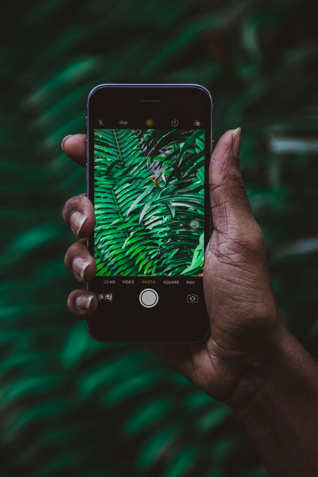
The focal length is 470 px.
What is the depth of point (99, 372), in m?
0.341
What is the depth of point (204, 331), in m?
0.254
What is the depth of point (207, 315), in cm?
25.5
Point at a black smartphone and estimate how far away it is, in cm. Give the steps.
Pixel: (149, 211)
Edges: (149, 86), (149, 341)
Apparent size = 341 - 86 = 255 px
Real size ≈ 13.8 cm
Depth = focal length * real size / apparent size = 470 * 13.8 / 255 = 25.4 cm
